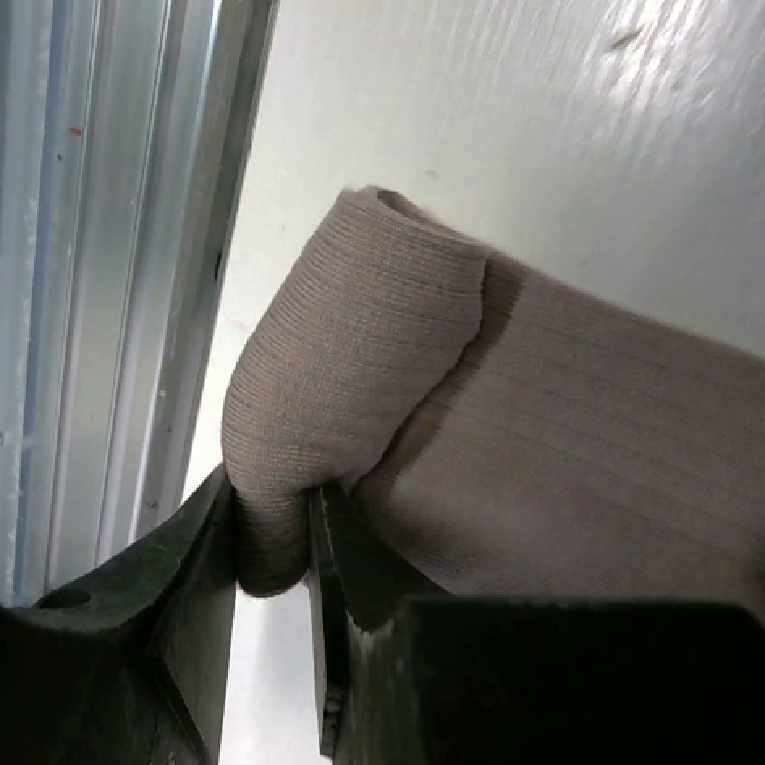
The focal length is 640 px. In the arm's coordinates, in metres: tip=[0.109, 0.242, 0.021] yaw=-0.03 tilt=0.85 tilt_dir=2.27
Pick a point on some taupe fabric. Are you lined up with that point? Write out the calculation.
Taupe fabric: pixel (537, 440)
Going straight down, the gripper lands at: (312, 444)
Error right in the image ≈ 0.057 m
Error up in the image ≈ 0.016 m
Image right, in the arm's axes = (cos(yaw), sin(yaw)) = (cos(-0.03), sin(-0.03)) = (1.000, -0.030)
Image up, in the arm's axes = (-sin(yaw), cos(yaw)) = (0.030, 1.000)
Move = error right × image right + error up × image up = 0.057 × (1.000, -0.030) + 0.016 × (0.030, 1.000) = (0.057, 0.014) m
Target = tip + move = (0.109, 0.242) + (0.057, 0.014) = (0.166, 0.256) m
Length of the move = √(0.057² + 0.014²) = 0.059 m
Lined up (within 0.02 m)? 0.059 ≥ 0.02, so no
